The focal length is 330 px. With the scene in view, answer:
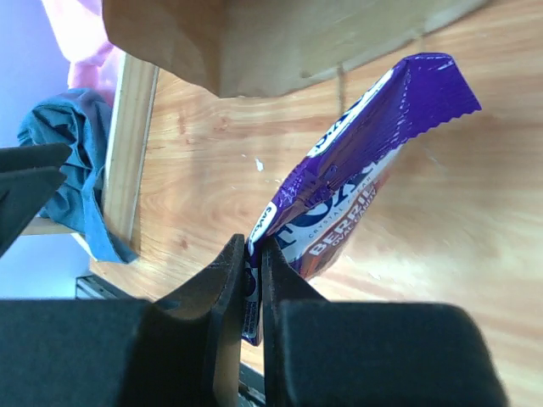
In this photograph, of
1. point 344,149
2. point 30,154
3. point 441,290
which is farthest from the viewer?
point 30,154

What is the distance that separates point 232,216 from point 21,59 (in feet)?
1.788

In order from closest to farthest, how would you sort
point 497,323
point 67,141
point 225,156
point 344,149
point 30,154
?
point 344,149 < point 497,323 < point 30,154 < point 225,156 < point 67,141

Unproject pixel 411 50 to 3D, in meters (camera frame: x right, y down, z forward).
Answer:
(0.109, -0.116, 0.251)

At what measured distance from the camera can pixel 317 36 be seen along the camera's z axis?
0.307 m

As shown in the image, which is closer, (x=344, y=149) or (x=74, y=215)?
(x=344, y=149)

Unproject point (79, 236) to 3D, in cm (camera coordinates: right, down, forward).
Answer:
(-33.3, 6.3, 57.4)

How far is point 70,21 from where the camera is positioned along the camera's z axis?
0.562m

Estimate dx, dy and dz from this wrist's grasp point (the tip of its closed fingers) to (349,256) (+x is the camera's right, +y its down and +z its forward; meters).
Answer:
(0.076, 0.028, 0.138)

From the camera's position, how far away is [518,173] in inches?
8.15

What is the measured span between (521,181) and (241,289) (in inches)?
8.01

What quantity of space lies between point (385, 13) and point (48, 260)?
0.766 metres

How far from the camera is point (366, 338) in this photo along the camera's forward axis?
31mm

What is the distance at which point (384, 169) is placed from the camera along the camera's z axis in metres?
0.157

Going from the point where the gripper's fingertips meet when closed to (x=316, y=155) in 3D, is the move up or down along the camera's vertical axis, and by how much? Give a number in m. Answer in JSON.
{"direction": "up", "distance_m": 0.038}

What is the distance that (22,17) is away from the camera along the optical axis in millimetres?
597

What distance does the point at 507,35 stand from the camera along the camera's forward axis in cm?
21.1

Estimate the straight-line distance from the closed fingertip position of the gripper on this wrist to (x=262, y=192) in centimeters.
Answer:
21.0

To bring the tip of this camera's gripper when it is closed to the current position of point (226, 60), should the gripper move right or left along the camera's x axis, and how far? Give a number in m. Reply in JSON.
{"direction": "left", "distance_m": 0.039}

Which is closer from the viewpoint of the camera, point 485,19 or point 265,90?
point 485,19

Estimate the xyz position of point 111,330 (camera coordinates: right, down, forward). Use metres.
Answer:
(-0.015, 0.012, 0.032)

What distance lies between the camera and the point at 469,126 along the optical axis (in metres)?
0.226

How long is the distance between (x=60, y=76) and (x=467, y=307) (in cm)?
77.1

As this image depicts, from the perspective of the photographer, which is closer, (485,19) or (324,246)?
(324,246)

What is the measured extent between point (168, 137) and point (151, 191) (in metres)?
0.092

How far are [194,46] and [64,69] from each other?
49.2 centimetres

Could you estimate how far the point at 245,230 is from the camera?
375mm
